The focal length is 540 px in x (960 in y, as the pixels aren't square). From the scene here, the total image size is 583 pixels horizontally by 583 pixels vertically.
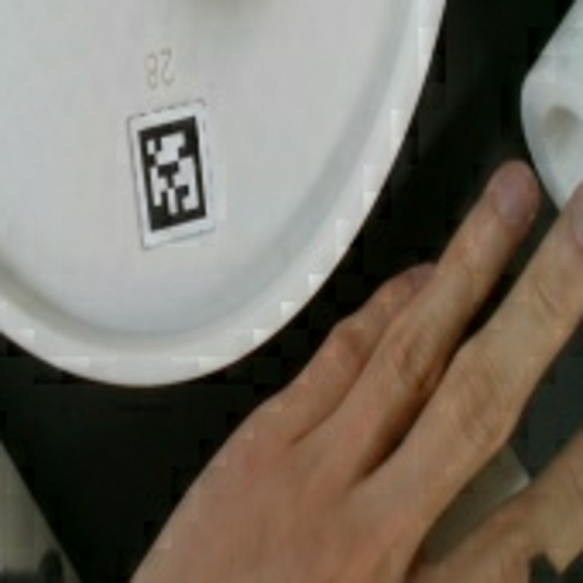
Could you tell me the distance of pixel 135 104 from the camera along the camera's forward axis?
0.183 m

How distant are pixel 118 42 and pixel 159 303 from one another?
51 mm

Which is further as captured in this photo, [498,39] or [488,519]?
[498,39]

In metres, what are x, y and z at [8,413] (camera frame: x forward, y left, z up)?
(0.197, 0.106, -0.026)

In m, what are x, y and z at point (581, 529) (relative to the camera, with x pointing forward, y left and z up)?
(0.170, -0.088, -0.041)

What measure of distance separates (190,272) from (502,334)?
0.334ft

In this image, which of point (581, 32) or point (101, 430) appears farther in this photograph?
point (101, 430)

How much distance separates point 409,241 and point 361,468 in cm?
5.9

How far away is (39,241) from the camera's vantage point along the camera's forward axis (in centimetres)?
18.6

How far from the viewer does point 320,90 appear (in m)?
0.188

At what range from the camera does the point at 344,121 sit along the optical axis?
0.190m

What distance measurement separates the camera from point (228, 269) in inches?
7.54

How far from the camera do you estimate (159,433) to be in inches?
8.02

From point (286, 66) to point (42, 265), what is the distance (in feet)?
0.306

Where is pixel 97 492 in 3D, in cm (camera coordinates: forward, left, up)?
(20.5, 7.5, -4.4)

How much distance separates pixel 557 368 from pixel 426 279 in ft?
0.227

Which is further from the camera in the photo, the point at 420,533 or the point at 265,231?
the point at 265,231

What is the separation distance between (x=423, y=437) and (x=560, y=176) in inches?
2.91

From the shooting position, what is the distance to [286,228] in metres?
0.193

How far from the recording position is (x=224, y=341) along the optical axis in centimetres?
18.4

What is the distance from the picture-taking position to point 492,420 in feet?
0.510
